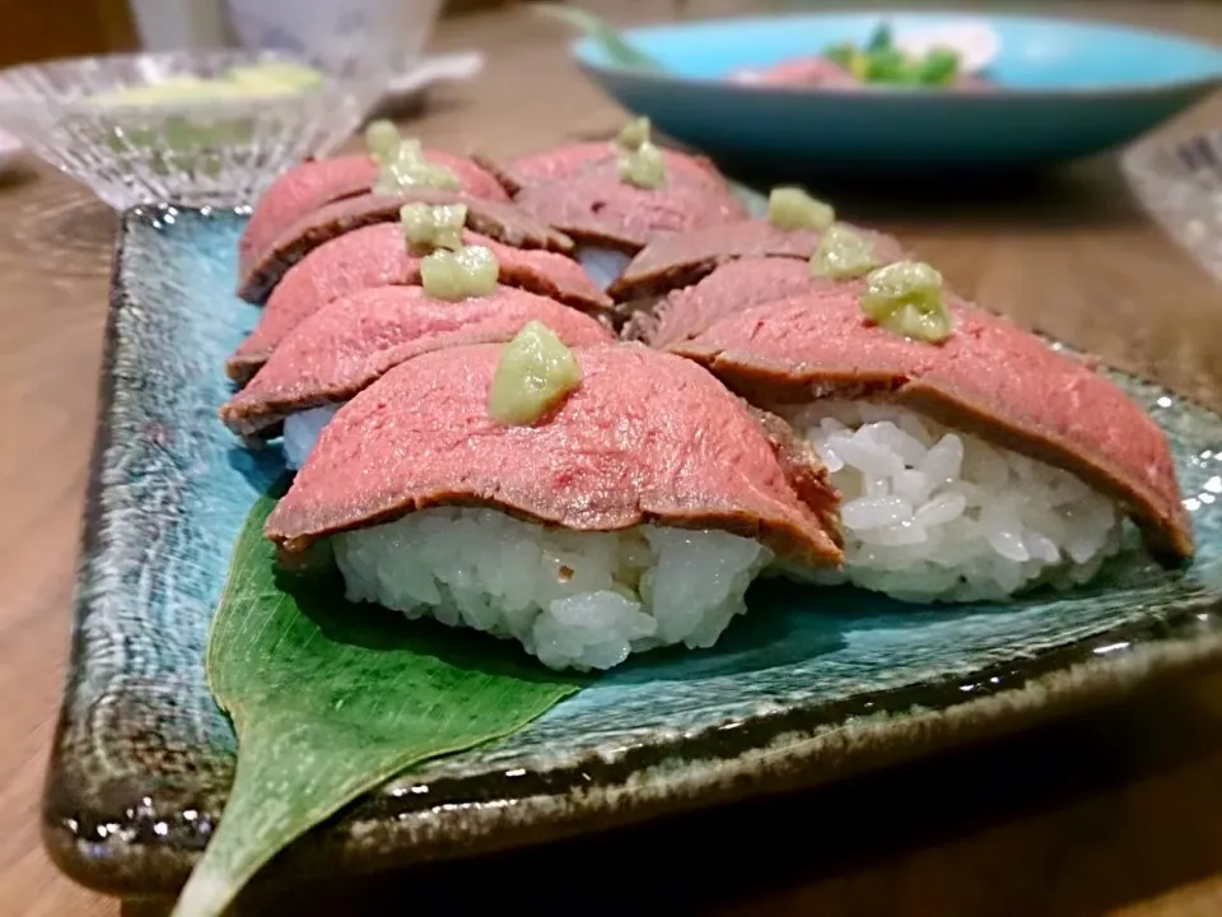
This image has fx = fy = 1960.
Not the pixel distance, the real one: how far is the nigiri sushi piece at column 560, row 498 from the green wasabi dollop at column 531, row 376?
0.02 metres.
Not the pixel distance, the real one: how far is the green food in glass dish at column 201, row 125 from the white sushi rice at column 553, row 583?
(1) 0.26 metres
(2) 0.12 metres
1
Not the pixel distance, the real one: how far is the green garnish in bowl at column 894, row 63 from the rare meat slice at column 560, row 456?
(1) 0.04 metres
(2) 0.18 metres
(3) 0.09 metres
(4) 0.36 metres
4
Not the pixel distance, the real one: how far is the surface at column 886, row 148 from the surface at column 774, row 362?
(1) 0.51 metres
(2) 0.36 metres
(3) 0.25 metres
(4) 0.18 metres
3
